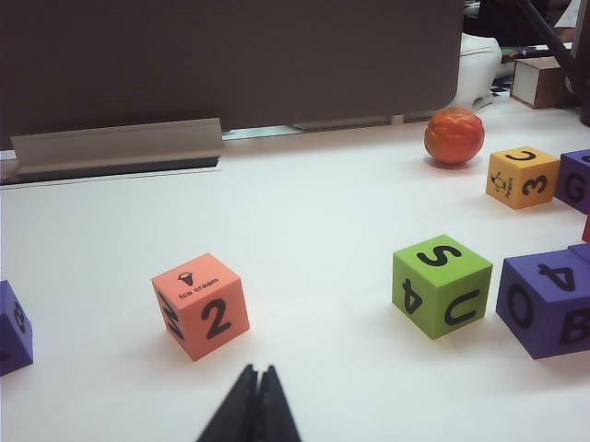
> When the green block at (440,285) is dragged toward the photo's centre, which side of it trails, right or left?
right
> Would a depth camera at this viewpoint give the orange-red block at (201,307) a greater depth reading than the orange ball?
no
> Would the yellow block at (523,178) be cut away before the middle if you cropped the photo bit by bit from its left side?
no
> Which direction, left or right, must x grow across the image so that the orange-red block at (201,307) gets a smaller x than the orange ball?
right
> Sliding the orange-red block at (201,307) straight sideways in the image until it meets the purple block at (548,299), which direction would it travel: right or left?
right
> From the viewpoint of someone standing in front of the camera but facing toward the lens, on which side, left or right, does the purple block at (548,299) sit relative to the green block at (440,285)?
left
